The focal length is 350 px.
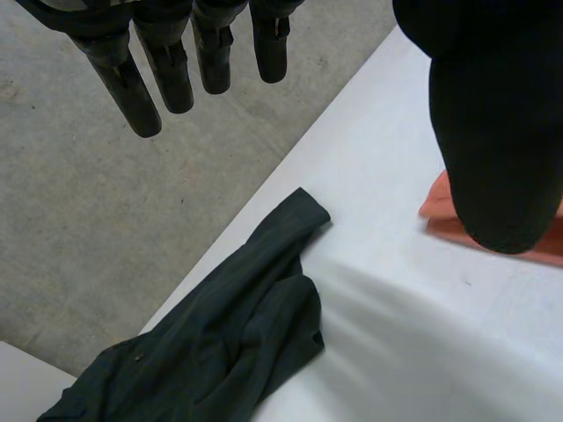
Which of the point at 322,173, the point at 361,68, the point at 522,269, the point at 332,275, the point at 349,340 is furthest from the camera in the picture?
the point at 361,68

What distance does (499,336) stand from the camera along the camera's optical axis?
0.195 meters

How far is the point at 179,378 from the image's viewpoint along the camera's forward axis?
0.355 m

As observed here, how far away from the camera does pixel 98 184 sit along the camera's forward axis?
1.958 ft

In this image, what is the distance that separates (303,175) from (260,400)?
361mm

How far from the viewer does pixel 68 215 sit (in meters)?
0.583

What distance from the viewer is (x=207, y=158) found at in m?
0.669

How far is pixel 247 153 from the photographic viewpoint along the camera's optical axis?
70.1 cm

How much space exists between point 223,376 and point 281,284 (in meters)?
0.098

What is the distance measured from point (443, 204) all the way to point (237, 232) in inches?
16.14

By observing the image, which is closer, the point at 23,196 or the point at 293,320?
the point at 293,320

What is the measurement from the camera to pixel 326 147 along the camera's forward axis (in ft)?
1.916

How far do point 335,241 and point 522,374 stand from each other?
213 mm

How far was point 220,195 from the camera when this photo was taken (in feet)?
2.257

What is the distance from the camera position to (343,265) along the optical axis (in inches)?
13.11

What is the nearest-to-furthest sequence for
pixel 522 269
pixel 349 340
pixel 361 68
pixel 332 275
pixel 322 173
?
1. pixel 522 269
2. pixel 349 340
3. pixel 332 275
4. pixel 322 173
5. pixel 361 68

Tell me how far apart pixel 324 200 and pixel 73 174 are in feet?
1.407

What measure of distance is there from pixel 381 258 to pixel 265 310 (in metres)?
0.116

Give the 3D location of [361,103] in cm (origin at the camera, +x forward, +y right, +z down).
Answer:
(61.2, 14.0, -19.7)

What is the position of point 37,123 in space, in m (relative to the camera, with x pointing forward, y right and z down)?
(0.550, -0.394, -0.146)

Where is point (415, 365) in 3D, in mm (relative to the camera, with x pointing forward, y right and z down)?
(218, 84, 96)

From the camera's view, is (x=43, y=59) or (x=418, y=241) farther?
(x=43, y=59)

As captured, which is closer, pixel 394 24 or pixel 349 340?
pixel 349 340
